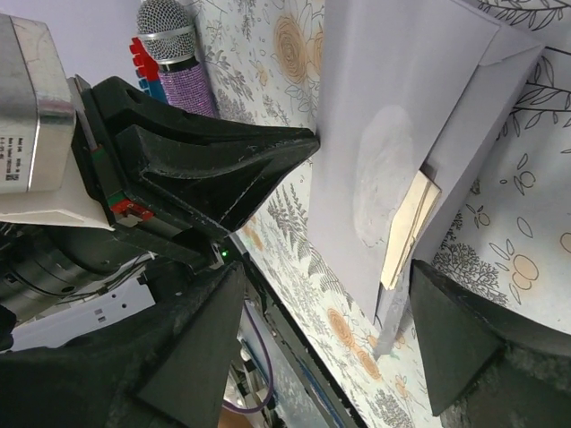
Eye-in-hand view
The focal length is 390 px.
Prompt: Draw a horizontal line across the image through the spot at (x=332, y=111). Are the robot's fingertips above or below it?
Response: Below.

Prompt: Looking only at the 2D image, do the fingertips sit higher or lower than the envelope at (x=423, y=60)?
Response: Lower.

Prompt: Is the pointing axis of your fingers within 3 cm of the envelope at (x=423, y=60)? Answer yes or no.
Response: No.

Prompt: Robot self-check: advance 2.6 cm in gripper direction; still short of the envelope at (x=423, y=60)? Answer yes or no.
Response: Yes.

